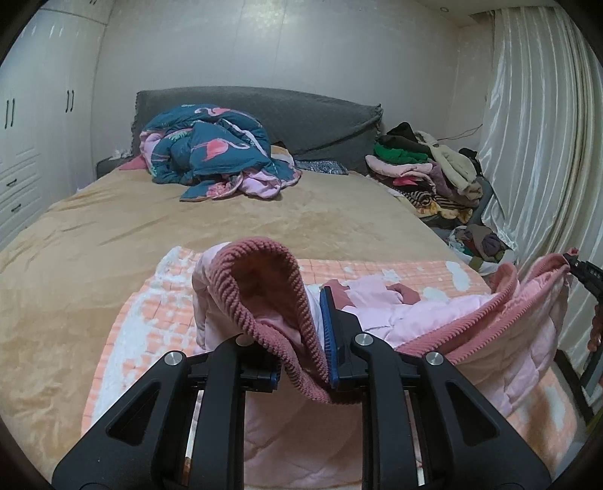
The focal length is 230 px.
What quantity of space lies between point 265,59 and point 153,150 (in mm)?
1279

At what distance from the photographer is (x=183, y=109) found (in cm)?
114.0

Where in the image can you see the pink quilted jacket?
[414, 313]

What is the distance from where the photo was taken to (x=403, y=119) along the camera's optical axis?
1.887m

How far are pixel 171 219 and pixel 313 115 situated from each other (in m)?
1.463

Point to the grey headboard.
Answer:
(301, 109)

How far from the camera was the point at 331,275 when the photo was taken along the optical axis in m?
0.570

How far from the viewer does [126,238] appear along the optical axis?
1.858 ft

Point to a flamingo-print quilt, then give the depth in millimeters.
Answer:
(211, 150), 923 millimeters

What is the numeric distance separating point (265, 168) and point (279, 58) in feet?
4.520

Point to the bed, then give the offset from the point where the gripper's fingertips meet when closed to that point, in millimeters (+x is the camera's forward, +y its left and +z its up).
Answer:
(112, 225), offset (482, 657, 82)

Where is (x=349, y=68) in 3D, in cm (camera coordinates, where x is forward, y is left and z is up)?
(164.8, -44.0, 154.9)

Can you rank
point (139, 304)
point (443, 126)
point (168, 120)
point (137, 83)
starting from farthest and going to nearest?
1. point (443, 126)
2. point (137, 83)
3. point (168, 120)
4. point (139, 304)

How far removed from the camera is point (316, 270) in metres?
0.577

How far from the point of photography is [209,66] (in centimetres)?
148.7

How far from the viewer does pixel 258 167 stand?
3.204 feet

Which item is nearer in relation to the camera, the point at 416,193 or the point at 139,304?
the point at 139,304

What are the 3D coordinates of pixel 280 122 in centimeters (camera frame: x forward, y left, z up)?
(166.9, 16.1, 92.5)

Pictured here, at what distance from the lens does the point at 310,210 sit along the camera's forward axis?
0.944 meters

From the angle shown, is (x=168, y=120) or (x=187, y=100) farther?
(x=187, y=100)

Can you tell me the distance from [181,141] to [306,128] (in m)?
1.029
